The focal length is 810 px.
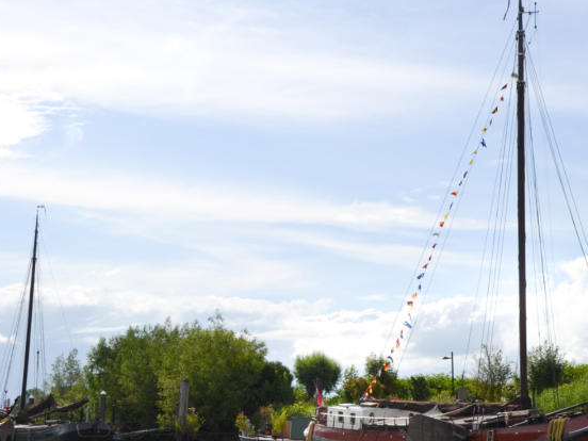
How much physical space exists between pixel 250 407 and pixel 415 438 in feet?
102

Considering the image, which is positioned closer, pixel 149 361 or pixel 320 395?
pixel 320 395

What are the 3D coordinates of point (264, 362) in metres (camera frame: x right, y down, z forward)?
(-2.51, 12.25, 69.61)

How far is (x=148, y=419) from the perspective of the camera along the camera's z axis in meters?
74.8

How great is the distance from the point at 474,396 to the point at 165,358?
29406 millimetres

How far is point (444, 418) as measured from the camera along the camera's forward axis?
3972 centimetres

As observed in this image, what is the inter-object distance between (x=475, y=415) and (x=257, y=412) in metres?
32.6

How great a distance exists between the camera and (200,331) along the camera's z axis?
72.1 m

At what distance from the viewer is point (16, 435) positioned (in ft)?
216

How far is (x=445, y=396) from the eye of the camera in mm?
56934

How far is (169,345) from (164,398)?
6.64 m

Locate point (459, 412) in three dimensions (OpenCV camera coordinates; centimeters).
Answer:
(823, 957, 3972)

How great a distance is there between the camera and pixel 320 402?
5242 centimetres

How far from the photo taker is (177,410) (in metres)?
64.0

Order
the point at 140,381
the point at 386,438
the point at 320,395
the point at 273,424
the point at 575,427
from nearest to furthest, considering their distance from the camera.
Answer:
the point at 575,427 → the point at 386,438 → the point at 320,395 → the point at 273,424 → the point at 140,381

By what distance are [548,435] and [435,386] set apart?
124ft

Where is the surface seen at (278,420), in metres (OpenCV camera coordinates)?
(-1.19, 15.46, 62.44)

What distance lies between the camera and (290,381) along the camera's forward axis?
3120 inches

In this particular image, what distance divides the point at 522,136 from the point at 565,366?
936 inches

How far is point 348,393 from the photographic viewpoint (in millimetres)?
71750

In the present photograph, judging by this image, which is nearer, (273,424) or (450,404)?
(450,404)

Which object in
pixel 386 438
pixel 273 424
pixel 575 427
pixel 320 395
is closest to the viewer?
pixel 575 427

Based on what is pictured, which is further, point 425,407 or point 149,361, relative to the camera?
point 149,361
